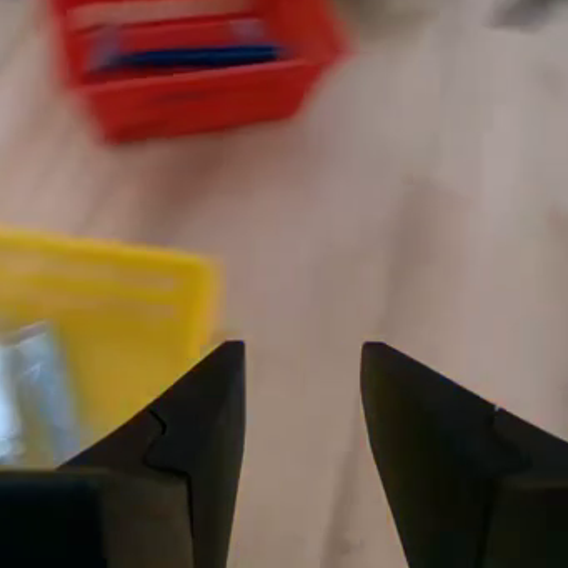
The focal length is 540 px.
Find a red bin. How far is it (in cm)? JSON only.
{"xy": [140, 10], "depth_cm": 34.1}
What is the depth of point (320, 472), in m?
0.247
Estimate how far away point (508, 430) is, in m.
0.068
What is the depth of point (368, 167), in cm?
32.8
